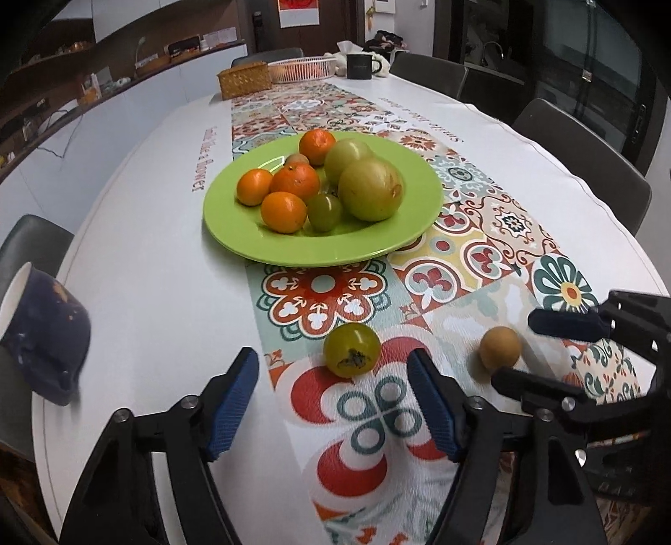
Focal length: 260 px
Which is further off, the surface at (462, 205) or the surface at (267, 260)?
the surface at (462, 205)
Say whether the surface at (338, 502) is located less than 200 millimetres from the camera that shot this. (Y/N)
Y
Estimate the true distance between the surface at (338, 502) and the surface at (267, 260). A rough figure will do. Don't use digits.
one hundred forty-six millimetres
How far away from the viewer does the surface at (250, 441) sit? A rough figure will do. Don't use digits.
one hundred fifteen millimetres
Which is further into the scene, the surface at (461, 385) or the surface at (470, 135)?
the surface at (470, 135)
How far away from the viewer does the surface at (167, 374) sit? A rough figure will do. Don't use digits.
one hundred thirty-six millimetres
